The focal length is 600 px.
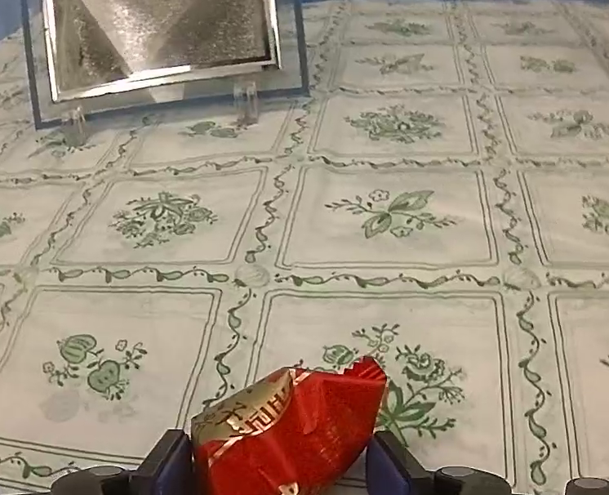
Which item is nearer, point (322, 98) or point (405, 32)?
point (322, 98)

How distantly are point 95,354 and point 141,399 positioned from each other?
31 millimetres

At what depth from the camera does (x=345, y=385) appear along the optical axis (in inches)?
5.39

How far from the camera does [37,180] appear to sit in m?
0.318

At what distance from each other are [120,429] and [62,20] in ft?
0.873

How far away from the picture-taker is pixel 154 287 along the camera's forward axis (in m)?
0.233

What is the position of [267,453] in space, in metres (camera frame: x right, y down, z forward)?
(-0.008, 0.044, 0.125)

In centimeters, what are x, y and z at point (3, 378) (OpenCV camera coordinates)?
(-11.2, 4.7, 20.5)

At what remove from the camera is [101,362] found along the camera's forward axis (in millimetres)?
206

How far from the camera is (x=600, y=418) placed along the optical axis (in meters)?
0.162

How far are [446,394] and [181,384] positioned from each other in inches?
3.34

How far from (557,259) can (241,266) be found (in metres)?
0.121

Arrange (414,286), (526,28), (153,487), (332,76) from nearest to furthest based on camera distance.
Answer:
(153,487), (414,286), (332,76), (526,28)

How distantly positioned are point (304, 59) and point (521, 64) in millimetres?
146

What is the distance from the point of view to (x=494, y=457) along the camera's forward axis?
15.8 cm

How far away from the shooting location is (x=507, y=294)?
0.207m

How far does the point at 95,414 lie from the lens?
0.188m

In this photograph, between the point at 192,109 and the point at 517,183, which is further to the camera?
the point at 192,109

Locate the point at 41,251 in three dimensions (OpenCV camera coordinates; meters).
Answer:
(-0.120, 0.000, 0.263)

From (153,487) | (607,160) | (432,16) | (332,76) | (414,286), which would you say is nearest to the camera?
(153,487)

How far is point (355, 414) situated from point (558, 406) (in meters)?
0.072

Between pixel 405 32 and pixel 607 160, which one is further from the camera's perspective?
pixel 405 32

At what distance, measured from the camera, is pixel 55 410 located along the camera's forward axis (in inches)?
7.51
